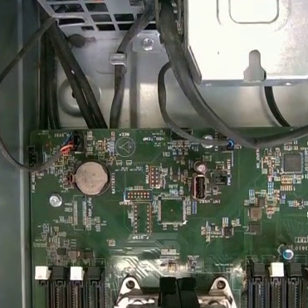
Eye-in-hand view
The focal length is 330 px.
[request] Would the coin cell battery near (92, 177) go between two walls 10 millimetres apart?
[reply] no
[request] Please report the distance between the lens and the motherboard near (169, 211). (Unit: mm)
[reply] ~203 millimetres
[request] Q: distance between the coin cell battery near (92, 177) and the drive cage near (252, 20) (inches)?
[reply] ~4.9 inches
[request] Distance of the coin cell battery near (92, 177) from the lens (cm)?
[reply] ~19.8 centimetres
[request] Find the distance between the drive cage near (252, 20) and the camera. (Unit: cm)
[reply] ~11.9 centimetres
